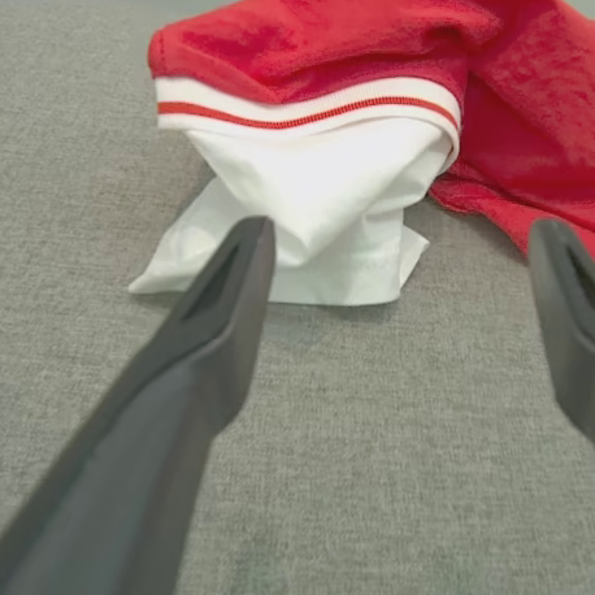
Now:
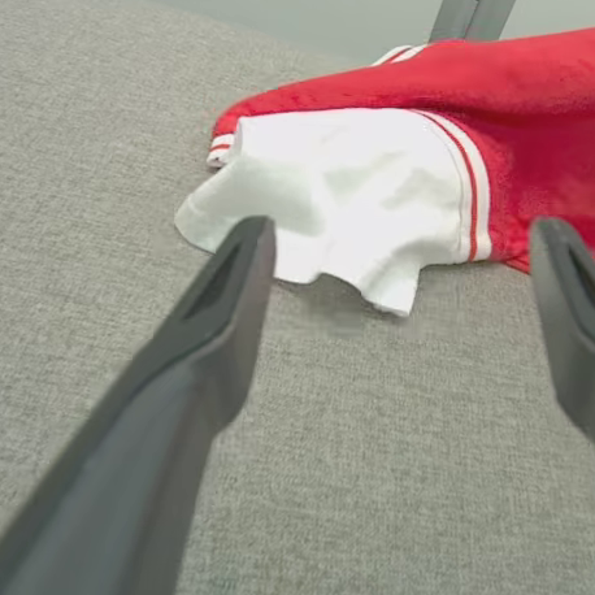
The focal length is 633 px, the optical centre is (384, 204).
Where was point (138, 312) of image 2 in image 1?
hidden
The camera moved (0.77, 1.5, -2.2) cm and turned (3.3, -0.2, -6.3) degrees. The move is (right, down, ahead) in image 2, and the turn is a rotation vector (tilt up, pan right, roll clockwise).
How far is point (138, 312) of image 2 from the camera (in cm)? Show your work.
Match in image 1: hidden, so can't triangulate
Depth ≈ 20.6 cm
